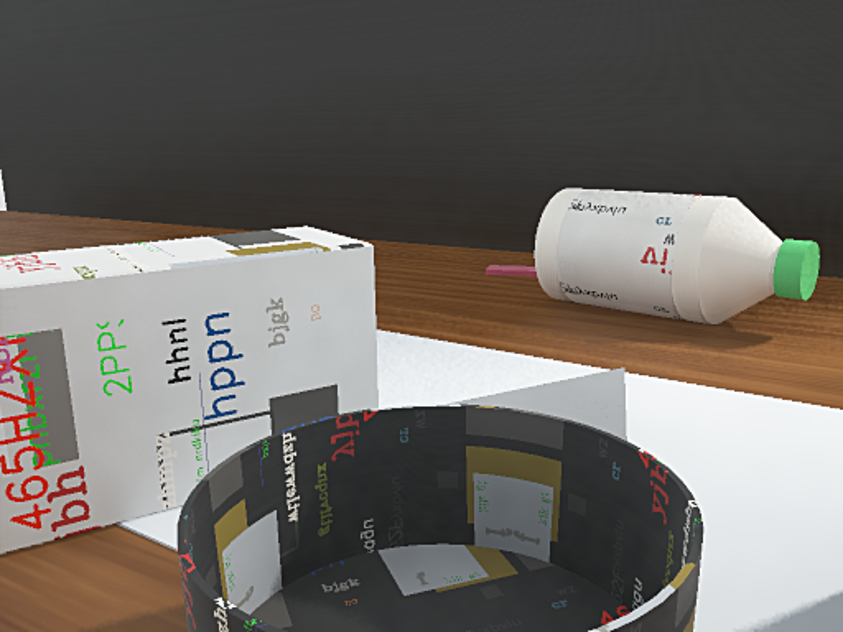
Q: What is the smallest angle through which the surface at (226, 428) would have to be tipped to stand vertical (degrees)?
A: About 0 degrees.
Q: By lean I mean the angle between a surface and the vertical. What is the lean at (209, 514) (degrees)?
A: About 1 degree.
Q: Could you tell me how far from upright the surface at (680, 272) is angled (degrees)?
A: About 3 degrees.
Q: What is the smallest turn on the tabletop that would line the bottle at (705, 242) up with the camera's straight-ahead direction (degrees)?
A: About 48 degrees.
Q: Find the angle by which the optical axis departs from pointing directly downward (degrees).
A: About 76 degrees.
